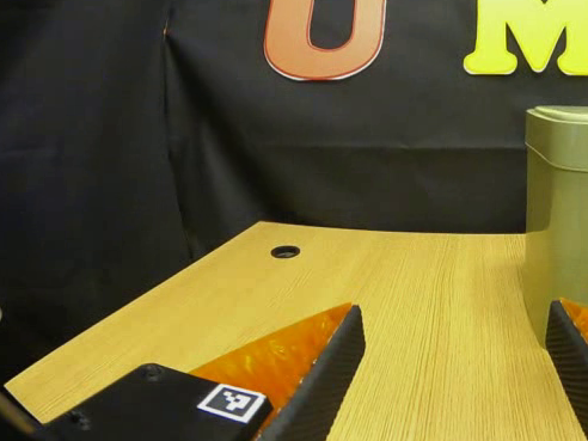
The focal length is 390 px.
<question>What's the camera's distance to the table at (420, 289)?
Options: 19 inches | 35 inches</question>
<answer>19 inches</answer>
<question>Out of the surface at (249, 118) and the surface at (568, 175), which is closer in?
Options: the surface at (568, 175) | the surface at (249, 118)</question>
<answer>the surface at (568, 175)</answer>
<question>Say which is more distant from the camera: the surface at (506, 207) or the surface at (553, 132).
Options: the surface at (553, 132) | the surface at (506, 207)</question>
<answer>the surface at (506, 207)</answer>
